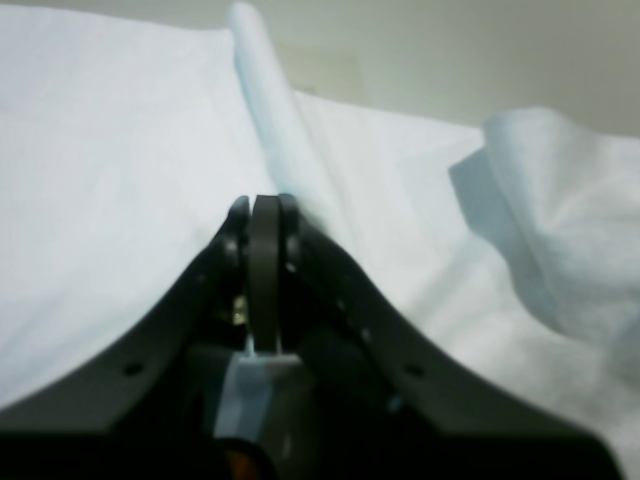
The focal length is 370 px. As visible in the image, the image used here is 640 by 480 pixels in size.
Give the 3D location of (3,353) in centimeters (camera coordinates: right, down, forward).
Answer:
(-13.9, 5.0, 15.0)

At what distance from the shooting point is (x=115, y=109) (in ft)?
0.621

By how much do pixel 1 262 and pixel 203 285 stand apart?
5.81 inches

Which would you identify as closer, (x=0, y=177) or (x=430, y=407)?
(x=430, y=407)

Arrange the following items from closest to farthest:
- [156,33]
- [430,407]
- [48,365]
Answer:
[430,407]
[48,365]
[156,33]

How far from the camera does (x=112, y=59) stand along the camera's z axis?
19.7 cm

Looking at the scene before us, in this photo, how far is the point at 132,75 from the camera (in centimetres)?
19.6

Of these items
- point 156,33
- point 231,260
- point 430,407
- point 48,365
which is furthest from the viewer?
point 156,33

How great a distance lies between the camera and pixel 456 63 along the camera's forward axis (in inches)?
8.43

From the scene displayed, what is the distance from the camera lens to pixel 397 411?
55 mm

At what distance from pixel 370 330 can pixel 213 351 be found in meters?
0.035

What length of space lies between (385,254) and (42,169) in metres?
0.176

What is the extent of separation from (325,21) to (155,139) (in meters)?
0.127

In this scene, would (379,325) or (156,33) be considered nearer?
(379,325)

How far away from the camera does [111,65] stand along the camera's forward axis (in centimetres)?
19.6

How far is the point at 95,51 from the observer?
0.646 feet

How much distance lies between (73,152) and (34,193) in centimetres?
2.8

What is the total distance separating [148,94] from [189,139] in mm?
37

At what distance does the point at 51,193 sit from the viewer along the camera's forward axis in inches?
6.78

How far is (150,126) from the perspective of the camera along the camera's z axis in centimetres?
18.9

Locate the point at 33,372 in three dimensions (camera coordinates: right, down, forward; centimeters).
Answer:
(-12.3, 5.7, 14.7)

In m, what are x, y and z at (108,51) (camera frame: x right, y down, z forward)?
(-0.119, -0.106, 0.198)
